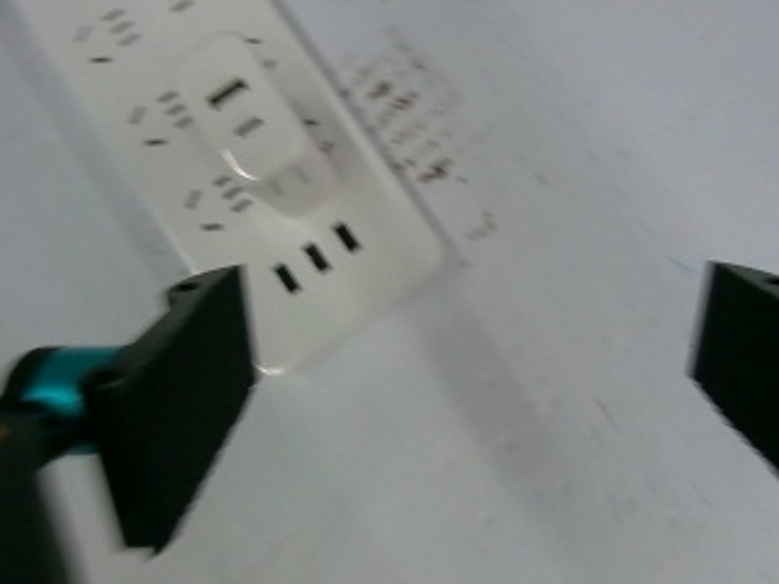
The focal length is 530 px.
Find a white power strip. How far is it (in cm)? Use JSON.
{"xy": [268, 188], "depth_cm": 20.5}
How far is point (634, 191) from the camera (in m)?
0.237
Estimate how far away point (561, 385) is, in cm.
23.1
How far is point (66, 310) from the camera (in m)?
0.233
